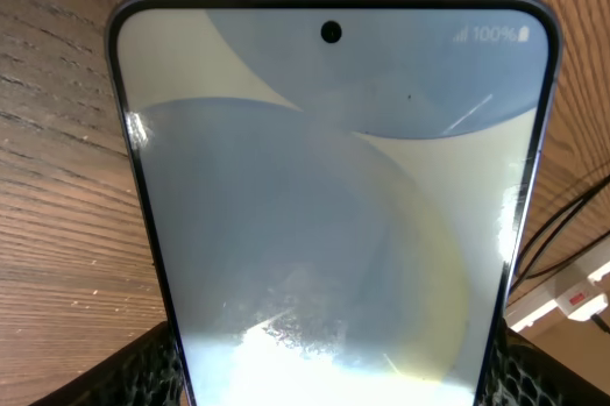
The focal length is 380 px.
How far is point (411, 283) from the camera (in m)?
0.08
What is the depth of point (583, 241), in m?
0.43
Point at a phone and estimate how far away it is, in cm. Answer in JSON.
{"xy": [334, 120], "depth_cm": 6.4}
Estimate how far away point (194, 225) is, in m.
0.07
